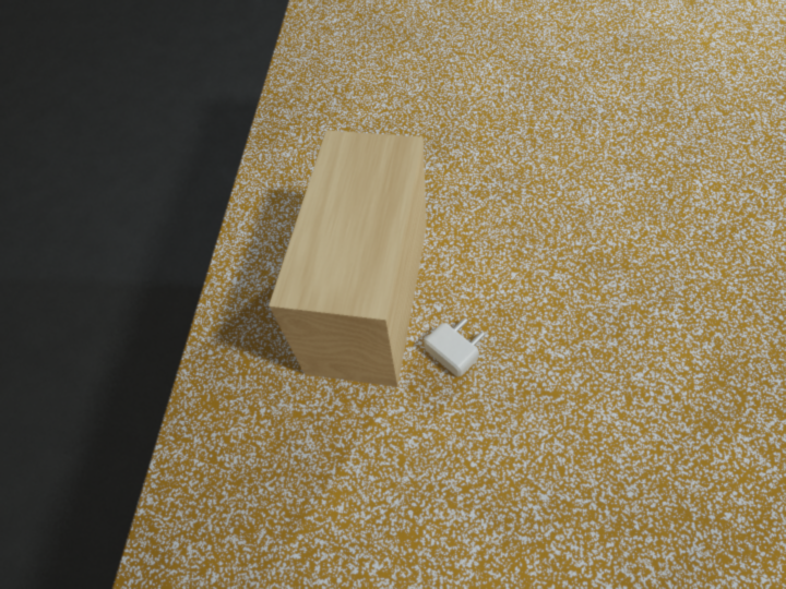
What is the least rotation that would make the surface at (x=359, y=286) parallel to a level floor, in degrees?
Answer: 0
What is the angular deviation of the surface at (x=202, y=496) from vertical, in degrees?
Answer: 90
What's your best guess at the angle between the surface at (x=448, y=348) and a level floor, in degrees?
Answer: 1
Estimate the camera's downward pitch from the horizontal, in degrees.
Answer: 59
